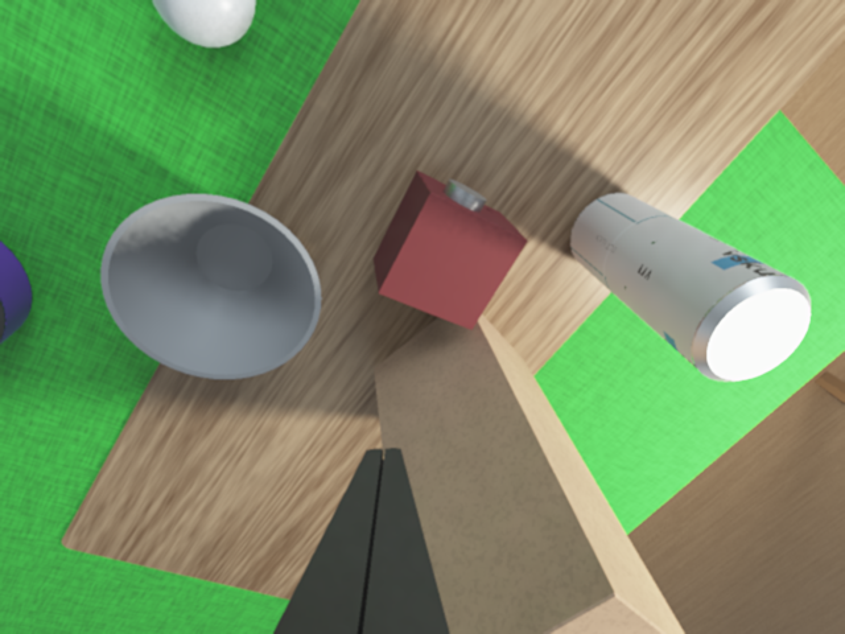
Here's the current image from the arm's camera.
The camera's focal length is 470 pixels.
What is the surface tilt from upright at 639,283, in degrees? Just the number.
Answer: 0
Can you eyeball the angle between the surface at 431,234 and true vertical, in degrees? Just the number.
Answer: 90
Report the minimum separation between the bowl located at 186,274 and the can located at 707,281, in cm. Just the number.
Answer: 15.9
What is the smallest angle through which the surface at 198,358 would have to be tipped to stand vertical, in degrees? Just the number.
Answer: 23
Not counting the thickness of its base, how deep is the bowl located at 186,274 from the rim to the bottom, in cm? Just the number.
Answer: 5.0
